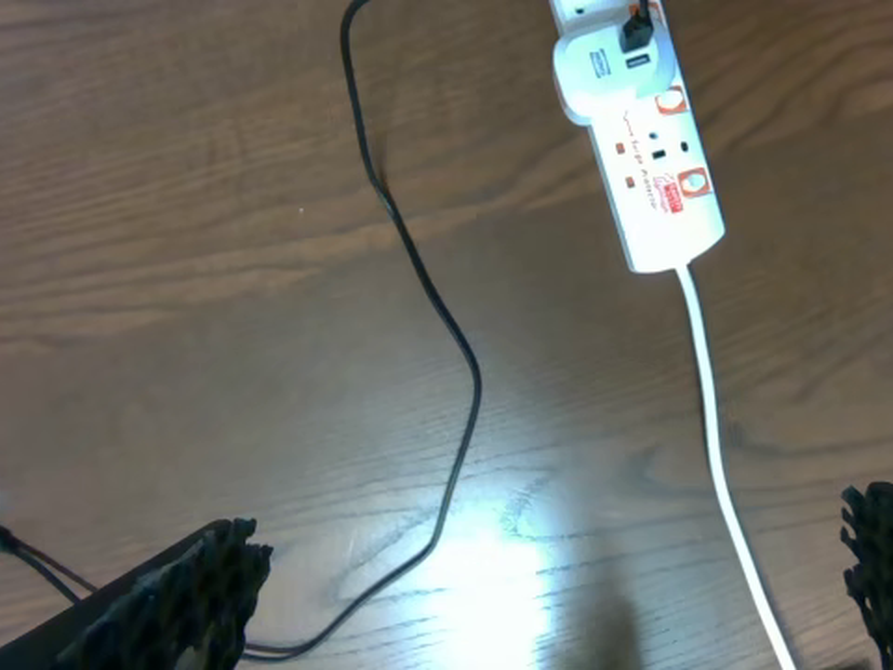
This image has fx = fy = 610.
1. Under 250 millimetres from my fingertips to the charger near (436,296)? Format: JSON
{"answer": false}
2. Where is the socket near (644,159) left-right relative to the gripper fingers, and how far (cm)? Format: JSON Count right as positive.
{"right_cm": 7.0}
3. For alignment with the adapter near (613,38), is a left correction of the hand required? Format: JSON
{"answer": false}
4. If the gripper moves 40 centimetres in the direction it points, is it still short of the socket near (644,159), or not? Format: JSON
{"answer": false}
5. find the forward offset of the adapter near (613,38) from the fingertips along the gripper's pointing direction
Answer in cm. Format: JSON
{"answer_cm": 31.1}
